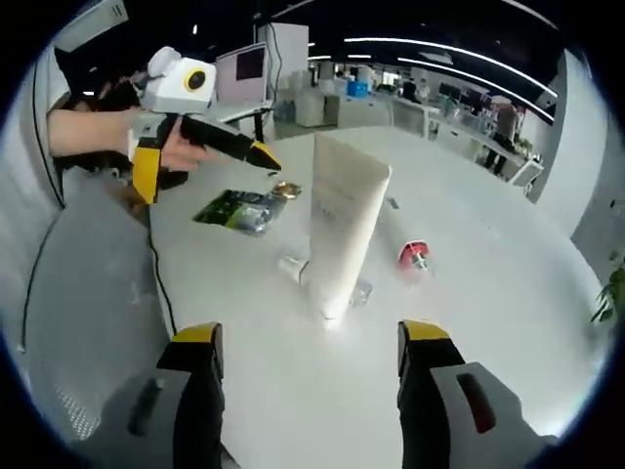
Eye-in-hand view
From the lens, the tall white tube at 342,230 is about 4.8in away.
The extra depth of the surface at 299,365 over the surface at 419,373 is 4.8in.
How much farther the surface at 239,179 is than the surface at 169,126 from the camera: 12.2in.
Between the surface at 141,277 and the surface at 326,410, the one that lies farther from the camera is the surface at 141,277.
The range from the camera to the surface at 324,210 is 5.1in.
